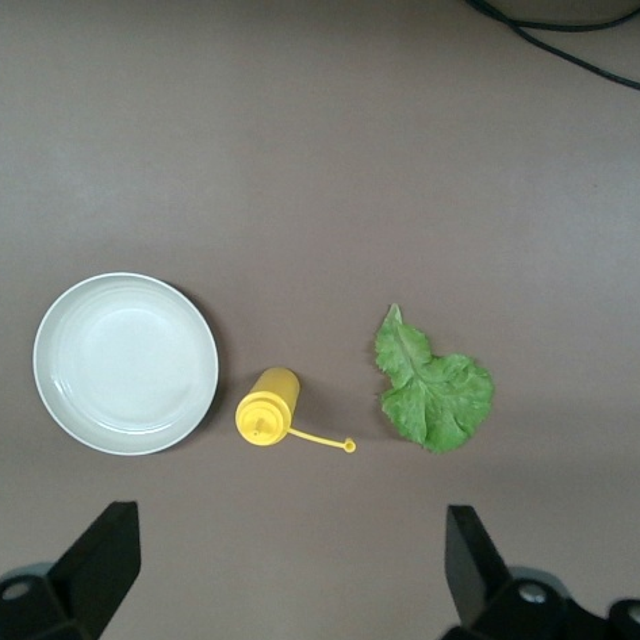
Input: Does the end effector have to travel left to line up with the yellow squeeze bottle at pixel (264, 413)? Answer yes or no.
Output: Yes
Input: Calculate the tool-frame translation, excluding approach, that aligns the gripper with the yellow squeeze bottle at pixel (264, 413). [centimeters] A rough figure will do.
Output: Left: 4cm, then down: 4cm
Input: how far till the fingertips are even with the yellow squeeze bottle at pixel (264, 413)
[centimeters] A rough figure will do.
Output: 26cm
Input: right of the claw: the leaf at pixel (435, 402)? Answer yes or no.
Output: Yes
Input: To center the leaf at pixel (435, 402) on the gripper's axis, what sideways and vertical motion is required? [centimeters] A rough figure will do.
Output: Right: 13cm, then down: 7cm
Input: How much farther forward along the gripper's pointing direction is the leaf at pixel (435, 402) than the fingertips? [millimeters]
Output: 399mm
